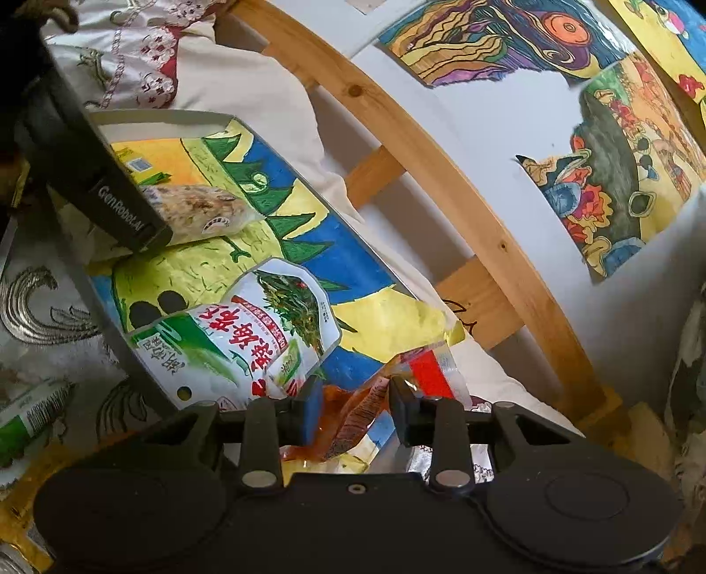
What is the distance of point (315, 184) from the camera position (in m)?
0.382

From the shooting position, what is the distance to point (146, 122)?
0.232 metres

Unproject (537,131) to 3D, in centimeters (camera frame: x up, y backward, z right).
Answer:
(25.8, -38.8, 26.8)

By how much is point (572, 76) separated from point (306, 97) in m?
0.413

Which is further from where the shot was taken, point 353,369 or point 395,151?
point 395,151

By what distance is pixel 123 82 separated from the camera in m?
0.204

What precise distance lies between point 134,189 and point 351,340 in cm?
21.8

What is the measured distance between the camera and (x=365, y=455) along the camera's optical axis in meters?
0.198

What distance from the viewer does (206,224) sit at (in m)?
0.213

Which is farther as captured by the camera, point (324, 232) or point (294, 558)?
point (324, 232)

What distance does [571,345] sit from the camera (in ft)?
1.298

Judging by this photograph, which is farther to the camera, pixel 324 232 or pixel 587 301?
pixel 587 301

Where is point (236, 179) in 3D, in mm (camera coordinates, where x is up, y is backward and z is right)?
(129, -308, -125)

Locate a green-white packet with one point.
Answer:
[31, 420]

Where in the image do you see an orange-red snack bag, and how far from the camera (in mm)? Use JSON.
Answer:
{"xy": [375, 406], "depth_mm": 133}

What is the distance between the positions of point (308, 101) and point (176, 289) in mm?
323

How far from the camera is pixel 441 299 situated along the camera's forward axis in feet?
1.423

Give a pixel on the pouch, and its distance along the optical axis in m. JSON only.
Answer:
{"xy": [260, 340], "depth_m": 0.187}

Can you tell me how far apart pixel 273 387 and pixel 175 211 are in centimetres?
13.0

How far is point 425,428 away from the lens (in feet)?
0.314
